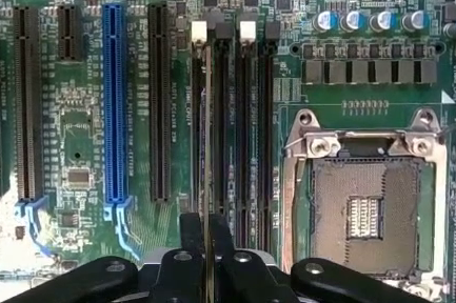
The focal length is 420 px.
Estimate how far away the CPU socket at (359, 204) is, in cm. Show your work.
Real size ≈ 7.8 cm
Opposite edges: (281, 204), (447, 204)
Size in the image = 447 - 281 = 166 px
Distance from the camera = focal length × real size / size in the image = 420 × 7.8 / 166 = 19.7 cm
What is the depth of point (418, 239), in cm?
19.3
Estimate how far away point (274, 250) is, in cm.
19.5
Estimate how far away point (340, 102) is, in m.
0.19
